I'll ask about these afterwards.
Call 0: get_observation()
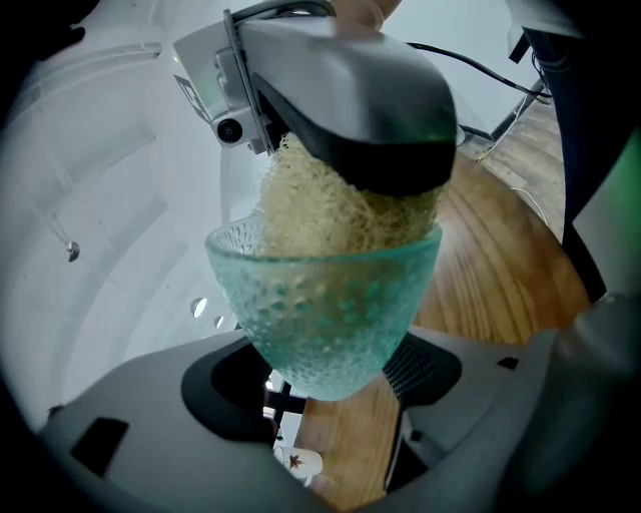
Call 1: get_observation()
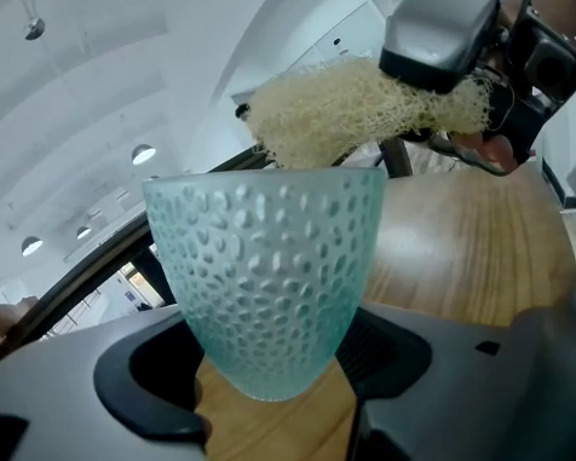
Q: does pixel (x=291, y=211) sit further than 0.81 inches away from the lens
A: yes
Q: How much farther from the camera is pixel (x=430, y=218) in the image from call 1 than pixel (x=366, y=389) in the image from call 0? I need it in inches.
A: 4.0
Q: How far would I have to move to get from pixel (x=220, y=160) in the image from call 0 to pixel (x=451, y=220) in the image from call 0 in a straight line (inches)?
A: 85.6
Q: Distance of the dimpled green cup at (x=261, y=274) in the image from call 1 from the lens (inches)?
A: 2.2
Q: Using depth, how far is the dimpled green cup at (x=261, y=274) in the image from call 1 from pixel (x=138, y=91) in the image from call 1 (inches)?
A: 168.5
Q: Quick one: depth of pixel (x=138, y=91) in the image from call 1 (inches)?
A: 84.2
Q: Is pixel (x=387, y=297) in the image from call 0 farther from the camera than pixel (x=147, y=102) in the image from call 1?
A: no
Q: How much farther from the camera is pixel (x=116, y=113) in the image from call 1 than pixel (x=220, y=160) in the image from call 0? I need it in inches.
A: 25.5
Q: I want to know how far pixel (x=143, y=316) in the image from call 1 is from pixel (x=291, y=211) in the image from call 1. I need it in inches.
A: 3.5
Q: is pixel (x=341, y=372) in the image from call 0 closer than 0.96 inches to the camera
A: no
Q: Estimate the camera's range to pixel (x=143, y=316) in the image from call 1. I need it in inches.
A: 2.8
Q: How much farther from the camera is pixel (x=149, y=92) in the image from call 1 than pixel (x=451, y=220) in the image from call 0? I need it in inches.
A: 83.8
